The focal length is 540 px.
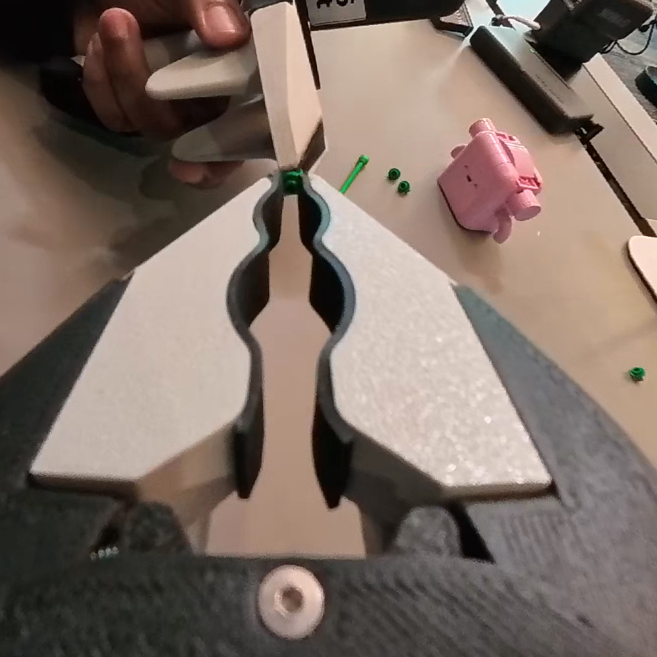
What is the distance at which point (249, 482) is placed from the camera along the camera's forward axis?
0.267 feet

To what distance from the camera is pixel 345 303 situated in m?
0.096

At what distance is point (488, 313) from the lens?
0.092m

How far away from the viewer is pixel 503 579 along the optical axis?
58 mm

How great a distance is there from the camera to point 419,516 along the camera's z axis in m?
0.066

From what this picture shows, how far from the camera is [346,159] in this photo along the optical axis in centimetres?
33.5

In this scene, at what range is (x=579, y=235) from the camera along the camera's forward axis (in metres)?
0.416

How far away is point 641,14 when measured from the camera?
1.765 feet
